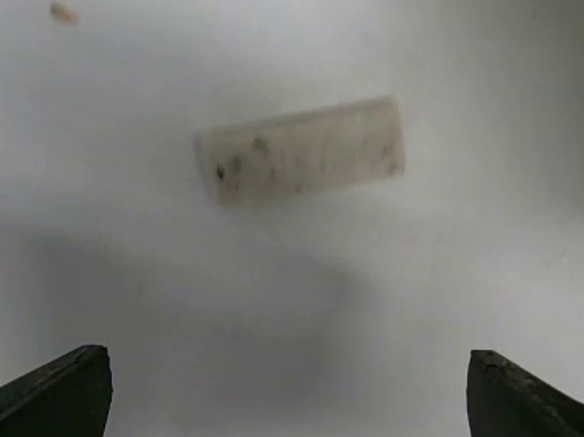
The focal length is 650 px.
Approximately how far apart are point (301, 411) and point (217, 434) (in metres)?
0.031

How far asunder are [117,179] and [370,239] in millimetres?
76

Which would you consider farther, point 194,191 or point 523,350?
point 523,350

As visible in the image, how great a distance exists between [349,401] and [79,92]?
0.129m

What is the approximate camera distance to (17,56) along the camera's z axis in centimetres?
17.7

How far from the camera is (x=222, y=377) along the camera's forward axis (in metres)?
0.212

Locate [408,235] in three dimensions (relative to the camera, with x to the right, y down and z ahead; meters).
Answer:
(0.036, 0.006, 0.197)

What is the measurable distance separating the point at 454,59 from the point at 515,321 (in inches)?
3.39

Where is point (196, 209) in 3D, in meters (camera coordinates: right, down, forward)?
(-0.028, -0.002, 0.192)

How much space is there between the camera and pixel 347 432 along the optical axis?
221 millimetres

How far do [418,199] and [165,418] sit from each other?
0.112 meters

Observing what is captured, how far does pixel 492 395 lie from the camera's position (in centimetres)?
12.4

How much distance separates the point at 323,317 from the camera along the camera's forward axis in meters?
0.205

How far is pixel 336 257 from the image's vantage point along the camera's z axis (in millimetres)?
198

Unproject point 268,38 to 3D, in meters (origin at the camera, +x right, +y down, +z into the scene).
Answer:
(-0.006, -0.047, 0.177)

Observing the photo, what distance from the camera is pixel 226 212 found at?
0.193 metres

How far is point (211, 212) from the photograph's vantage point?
193 millimetres

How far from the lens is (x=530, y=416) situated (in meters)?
0.101

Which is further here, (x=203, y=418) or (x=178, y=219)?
(x=203, y=418)

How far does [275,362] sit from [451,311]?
0.060 m

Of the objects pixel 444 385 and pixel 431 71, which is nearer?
pixel 431 71
